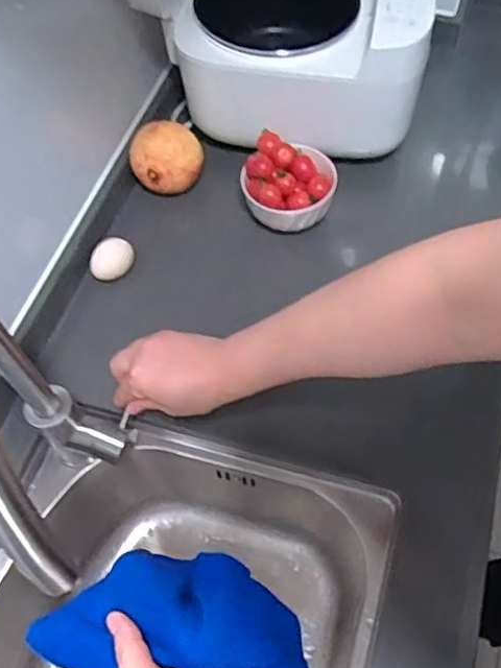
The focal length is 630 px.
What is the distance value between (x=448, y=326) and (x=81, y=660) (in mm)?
329

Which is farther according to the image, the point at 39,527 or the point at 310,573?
the point at 310,573

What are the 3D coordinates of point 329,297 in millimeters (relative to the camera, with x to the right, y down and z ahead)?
(60, -26, 467)

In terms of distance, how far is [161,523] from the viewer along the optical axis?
0.813 meters

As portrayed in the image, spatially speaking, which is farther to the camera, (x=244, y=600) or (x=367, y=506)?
(x=367, y=506)

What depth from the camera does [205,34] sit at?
761 millimetres

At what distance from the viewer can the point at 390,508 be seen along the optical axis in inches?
24.82

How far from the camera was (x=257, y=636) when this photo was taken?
446 mm

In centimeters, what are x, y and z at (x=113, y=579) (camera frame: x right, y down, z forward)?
(-9.8, 18.1, 46.1)

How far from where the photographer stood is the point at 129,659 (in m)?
0.397

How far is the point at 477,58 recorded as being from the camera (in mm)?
1065

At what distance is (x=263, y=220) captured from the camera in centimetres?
78.5

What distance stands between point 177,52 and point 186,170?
0.142 metres

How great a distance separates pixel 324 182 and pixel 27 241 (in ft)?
1.282

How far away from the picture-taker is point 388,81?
731 mm

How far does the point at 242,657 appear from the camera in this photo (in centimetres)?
42.9

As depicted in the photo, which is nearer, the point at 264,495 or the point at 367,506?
the point at 367,506

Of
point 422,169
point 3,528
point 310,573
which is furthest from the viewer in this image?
point 422,169

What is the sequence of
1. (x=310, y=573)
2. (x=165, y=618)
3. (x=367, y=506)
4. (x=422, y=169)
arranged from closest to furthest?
(x=165, y=618) → (x=367, y=506) → (x=310, y=573) → (x=422, y=169)

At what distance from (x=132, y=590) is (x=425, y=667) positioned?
31.5 centimetres

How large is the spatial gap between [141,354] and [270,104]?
38.8 cm

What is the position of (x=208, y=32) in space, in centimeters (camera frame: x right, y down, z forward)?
(-4.6, -35.2, 75.8)
